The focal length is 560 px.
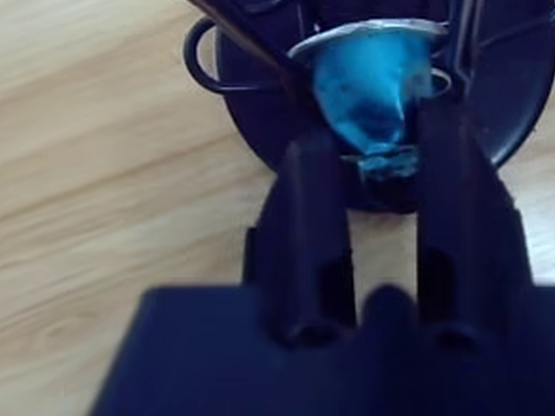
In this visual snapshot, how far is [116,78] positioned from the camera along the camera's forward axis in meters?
0.206

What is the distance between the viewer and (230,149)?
7.67 inches

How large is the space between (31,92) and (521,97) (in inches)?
6.60

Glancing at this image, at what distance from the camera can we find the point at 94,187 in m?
0.207

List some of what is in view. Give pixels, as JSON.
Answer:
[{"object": "round black wire capsule stand", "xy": [512, 78]}, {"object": "small blue coffee capsule", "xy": [363, 94]}]

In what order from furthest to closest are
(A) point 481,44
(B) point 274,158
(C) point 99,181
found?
(C) point 99,181 > (B) point 274,158 > (A) point 481,44

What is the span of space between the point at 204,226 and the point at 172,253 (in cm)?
1.4

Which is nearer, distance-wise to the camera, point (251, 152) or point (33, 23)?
point (251, 152)

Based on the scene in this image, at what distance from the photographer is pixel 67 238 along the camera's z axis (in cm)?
21.0

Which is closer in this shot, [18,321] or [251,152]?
[251,152]

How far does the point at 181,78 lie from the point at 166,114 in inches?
0.53

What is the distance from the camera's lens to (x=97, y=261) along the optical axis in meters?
0.207

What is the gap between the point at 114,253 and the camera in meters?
0.205

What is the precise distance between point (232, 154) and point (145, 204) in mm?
34

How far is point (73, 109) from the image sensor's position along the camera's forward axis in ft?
0.688

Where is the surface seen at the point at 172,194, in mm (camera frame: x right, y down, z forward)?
(-35, -5, 200)

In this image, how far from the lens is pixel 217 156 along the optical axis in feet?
0.643

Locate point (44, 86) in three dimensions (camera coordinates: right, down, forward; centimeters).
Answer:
(-8.0, -4.3, 21.2)
